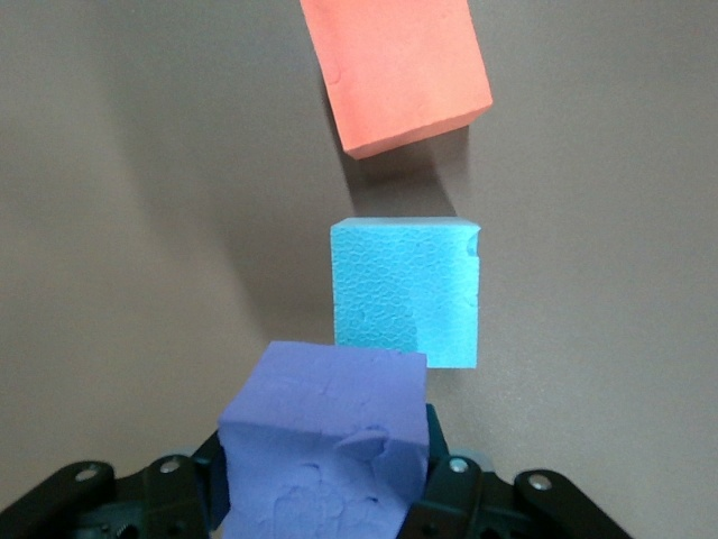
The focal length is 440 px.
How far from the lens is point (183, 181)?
235 mm

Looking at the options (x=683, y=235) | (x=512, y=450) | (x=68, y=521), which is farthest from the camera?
(x=512, y=450)

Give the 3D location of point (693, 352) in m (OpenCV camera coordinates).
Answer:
(0.177, 0.041, 0.230)

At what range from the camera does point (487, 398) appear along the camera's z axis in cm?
24.4

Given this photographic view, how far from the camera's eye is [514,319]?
0.770ft

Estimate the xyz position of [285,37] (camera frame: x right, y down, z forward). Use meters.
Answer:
(-0.039, -0.119, 0.218)

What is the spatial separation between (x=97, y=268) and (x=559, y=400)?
0.273m

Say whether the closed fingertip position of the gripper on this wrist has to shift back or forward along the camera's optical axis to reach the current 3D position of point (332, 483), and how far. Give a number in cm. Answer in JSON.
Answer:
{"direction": "back", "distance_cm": 4.1}

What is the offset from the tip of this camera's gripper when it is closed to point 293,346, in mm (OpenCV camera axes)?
(-16, -35, 2)

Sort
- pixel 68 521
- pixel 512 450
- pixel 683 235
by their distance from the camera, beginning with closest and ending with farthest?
pixel 68 521 < pixel 683 235 < pixel 512 450

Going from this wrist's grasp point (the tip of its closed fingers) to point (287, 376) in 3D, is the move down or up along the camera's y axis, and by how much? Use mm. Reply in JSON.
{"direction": "up", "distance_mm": 28}

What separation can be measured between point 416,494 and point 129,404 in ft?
0.701

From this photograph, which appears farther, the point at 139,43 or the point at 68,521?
the point at 139,43

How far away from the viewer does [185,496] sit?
9.6cm

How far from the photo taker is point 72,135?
0.773ft

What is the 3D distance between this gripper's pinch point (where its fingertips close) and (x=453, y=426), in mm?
108

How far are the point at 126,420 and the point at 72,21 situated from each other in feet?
0.739

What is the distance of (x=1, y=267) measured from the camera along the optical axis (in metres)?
0.254

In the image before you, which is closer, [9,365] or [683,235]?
[683,235]

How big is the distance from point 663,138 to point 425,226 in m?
0.140

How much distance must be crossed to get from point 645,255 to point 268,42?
0.222 m

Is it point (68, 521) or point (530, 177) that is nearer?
point (68, 521)

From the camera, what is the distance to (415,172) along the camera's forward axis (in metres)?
0.225

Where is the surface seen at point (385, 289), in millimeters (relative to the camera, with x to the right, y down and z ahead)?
(9, 6, 175)

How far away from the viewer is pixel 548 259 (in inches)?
8.96

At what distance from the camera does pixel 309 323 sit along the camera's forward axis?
9.62 inches

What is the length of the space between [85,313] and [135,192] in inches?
3.14
